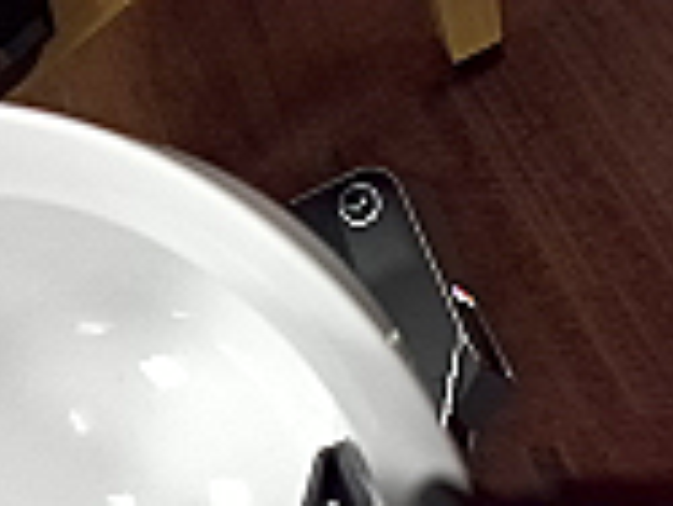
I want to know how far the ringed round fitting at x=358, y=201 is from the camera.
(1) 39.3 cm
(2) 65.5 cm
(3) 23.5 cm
2
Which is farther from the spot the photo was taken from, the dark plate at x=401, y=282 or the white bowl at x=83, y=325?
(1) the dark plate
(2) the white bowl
1
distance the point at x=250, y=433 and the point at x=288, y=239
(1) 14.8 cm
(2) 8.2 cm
2
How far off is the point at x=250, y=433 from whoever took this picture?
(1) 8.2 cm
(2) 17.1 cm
2
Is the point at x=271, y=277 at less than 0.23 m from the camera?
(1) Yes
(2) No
1
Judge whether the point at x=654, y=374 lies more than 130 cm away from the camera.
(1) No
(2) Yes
1
